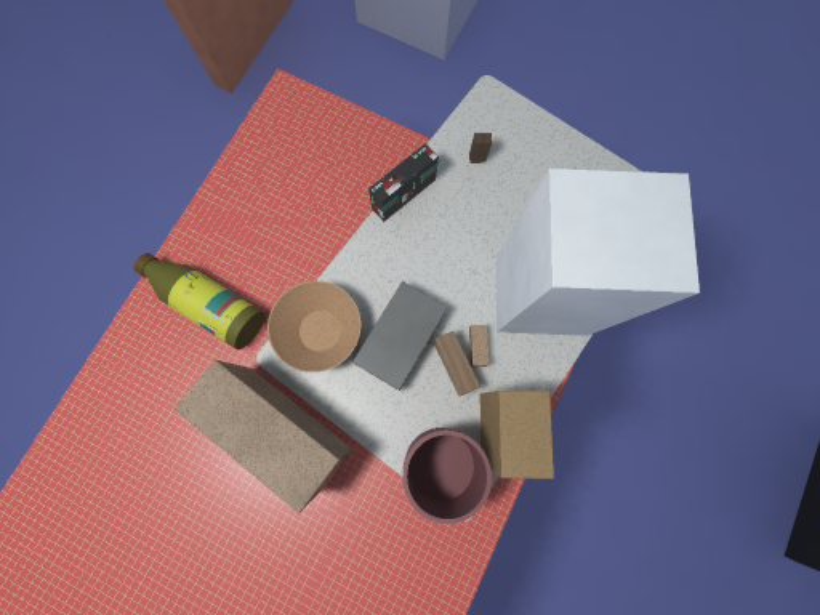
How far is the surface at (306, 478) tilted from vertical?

90°.

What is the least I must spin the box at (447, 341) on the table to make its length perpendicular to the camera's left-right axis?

27°.

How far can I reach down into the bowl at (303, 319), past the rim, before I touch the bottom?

41 mm.

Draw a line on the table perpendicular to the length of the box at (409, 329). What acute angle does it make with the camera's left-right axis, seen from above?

29°.

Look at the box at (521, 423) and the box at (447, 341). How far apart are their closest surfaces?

8 mm.

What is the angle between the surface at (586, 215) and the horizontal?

0°.

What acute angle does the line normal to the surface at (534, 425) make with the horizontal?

90°.

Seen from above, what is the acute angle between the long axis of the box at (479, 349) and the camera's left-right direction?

88°.

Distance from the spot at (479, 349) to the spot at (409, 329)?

96 mm.

